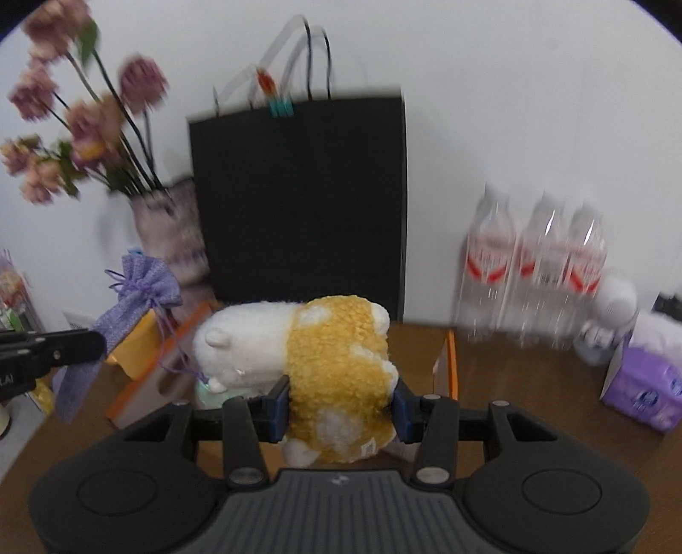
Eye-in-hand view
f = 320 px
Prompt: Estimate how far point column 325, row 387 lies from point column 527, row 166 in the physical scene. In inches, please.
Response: 15.1 in

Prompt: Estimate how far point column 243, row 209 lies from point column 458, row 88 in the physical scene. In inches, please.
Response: 11.9 in

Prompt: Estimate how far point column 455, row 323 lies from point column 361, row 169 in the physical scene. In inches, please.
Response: 11.0 in

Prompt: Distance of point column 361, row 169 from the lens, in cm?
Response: 28.1 cm

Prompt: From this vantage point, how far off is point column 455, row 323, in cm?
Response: 45.5 cm

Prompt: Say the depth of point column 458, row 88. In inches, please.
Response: 11.8 in

